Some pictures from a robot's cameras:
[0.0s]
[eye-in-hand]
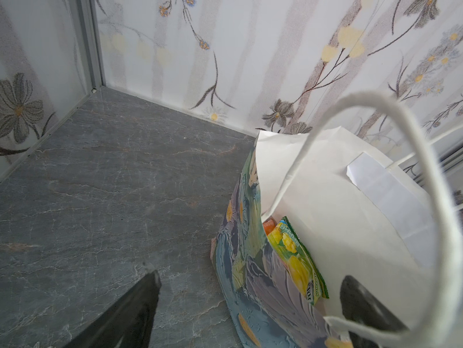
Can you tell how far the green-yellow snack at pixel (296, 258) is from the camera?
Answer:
It's 291 mm away.
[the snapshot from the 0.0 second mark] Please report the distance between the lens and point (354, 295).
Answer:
Its depth is about 77 mm.
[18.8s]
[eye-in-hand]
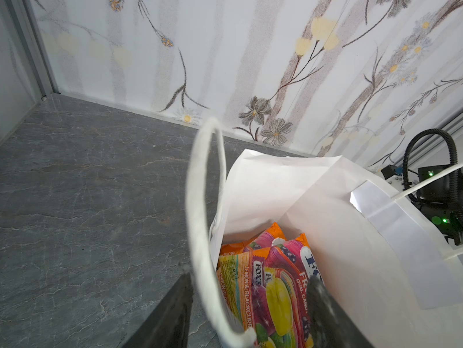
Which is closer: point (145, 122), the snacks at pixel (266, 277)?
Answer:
The closer one is the snacks at pixel (266, 277).
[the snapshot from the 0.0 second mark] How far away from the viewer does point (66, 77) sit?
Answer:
Roughly 463 mm from the viewpoint.
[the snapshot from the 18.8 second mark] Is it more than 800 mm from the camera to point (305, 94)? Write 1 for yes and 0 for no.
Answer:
0
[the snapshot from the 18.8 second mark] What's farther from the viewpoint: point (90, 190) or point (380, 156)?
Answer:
Point (380, 156) is more distant.
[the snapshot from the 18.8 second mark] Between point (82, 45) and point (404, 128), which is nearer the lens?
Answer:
Closer: point (82, 45)
